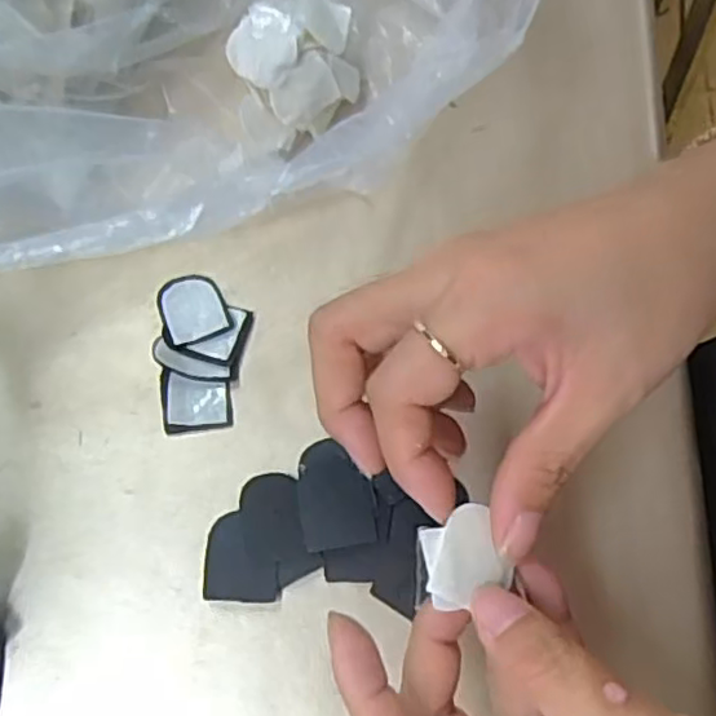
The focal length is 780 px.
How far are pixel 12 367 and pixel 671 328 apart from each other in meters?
0.253

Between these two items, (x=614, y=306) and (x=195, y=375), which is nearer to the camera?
(x=614, y=306)

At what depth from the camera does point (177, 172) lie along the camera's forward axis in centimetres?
33.0

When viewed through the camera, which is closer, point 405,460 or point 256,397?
point 405,460

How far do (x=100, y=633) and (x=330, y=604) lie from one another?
88mm

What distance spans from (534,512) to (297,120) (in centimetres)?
20.4

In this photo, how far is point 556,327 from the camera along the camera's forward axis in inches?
8.40

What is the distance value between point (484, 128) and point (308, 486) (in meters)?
0.183

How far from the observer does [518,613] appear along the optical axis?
21.4 cm

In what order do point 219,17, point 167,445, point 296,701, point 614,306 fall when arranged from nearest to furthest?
point 614,306, point 296,701, point 167,445, point 219,17

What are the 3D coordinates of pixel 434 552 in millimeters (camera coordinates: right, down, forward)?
(22, 56, 223)

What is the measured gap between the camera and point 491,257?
0.708 ft

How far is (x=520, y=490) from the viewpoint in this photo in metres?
0.222

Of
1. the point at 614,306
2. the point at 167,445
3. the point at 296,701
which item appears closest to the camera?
the point at 614,306

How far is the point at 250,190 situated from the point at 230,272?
5.1 cm

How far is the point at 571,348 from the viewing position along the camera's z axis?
0.218 m

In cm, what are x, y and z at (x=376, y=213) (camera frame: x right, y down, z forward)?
(0.8, -6.3, 35.1)

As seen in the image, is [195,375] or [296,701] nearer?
[296,701]

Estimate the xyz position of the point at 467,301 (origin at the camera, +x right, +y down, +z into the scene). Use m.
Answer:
(0.029, -0.015, 0.212)

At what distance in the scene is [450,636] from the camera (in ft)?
0.730

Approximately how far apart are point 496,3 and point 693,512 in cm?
22.9

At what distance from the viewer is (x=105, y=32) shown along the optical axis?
0.331m

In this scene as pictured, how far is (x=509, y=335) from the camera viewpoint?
211 millimetres
